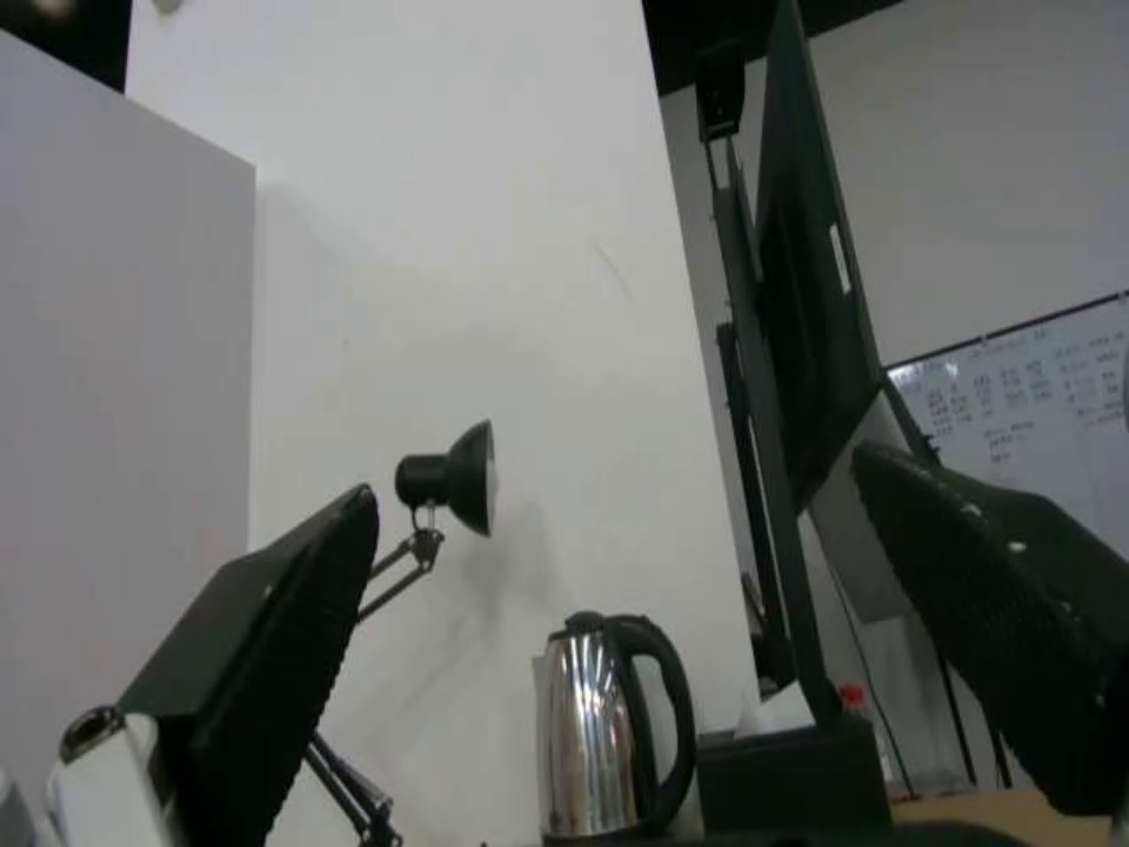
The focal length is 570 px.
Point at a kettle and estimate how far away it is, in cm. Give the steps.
Pixel: (598, 780)
Edge pixels: (537, 728), (693, 721)
Size in pixels = sqrt((693 - 537)^2 + (728 - 721)^2) = 156 px
Real size ≈ 20.2 cm
Distance = focal length * real size / size in pixels = 570 * 20.2 / 156 = 73.8 cm
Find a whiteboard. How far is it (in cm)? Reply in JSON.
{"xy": [1021, 409], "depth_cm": 240.7}
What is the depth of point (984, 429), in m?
2.430
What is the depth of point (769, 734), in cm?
72.4
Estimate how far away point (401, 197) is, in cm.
105.5
